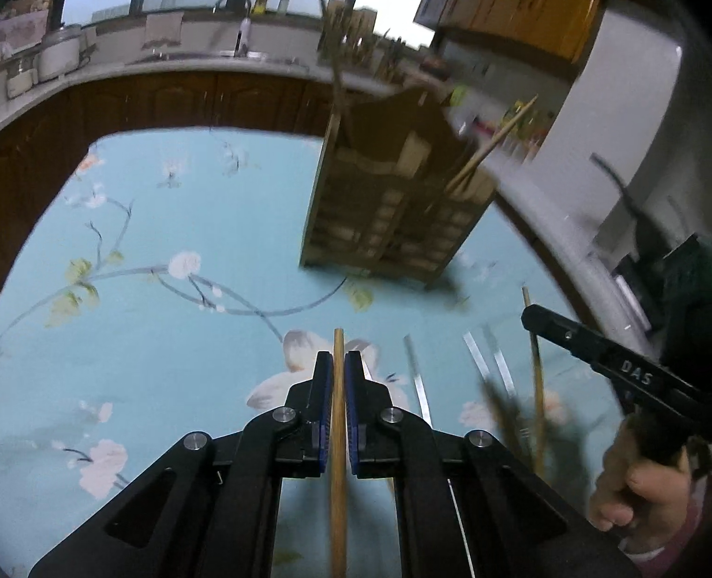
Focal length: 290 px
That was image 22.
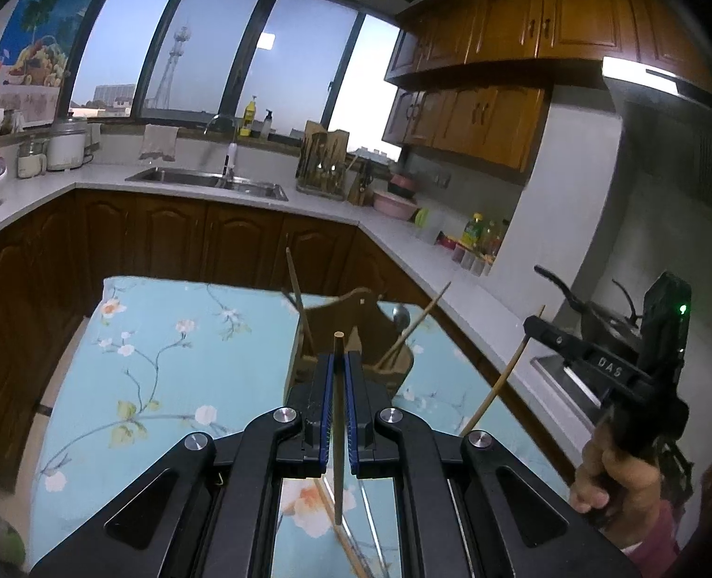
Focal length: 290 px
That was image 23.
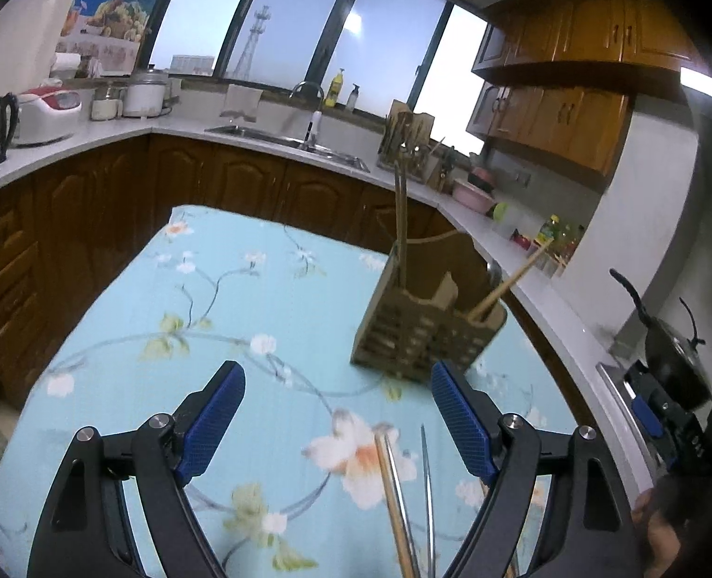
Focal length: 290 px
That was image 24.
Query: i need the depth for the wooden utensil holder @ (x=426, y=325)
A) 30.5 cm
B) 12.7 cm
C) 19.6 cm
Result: A)
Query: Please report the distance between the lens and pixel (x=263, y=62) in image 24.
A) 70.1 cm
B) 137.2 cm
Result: B)
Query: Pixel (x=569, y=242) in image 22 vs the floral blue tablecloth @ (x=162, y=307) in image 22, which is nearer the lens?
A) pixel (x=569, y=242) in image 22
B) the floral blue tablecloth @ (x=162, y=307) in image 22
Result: B)
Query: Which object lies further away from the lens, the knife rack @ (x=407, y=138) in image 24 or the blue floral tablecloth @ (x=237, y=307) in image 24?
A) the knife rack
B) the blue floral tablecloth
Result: A)
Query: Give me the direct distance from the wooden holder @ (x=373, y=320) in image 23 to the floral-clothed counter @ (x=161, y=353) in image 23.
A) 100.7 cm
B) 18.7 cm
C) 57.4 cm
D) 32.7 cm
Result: D)
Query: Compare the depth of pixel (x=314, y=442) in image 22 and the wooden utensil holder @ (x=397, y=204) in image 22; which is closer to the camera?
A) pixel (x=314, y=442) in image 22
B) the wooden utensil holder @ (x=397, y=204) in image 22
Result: A)
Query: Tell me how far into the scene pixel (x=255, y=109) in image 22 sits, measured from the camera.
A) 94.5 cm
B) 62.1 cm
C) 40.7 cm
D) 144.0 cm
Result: A)
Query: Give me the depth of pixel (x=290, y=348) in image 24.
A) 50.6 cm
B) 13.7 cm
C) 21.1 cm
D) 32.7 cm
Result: D)
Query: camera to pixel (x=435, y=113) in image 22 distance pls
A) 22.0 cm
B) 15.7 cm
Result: A)
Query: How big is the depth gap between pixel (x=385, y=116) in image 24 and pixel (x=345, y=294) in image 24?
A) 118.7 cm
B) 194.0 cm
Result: A)
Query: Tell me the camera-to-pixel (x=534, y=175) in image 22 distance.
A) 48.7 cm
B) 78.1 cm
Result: B)
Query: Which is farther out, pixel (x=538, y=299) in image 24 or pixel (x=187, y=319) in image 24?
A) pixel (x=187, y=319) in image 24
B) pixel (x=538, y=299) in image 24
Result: B)
